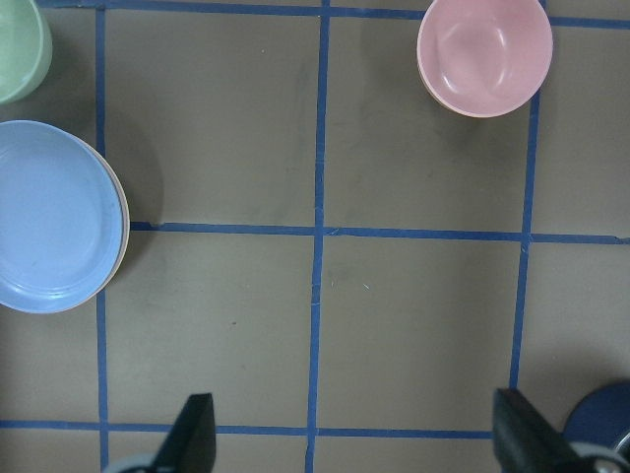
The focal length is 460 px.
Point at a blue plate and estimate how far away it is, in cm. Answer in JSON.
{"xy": [62, 238], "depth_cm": 51.7}
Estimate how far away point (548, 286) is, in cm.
53.7
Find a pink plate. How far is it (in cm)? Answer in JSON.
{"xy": [484, 49], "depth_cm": 49.9}
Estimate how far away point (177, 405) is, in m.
0.54
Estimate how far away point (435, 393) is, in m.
0.54
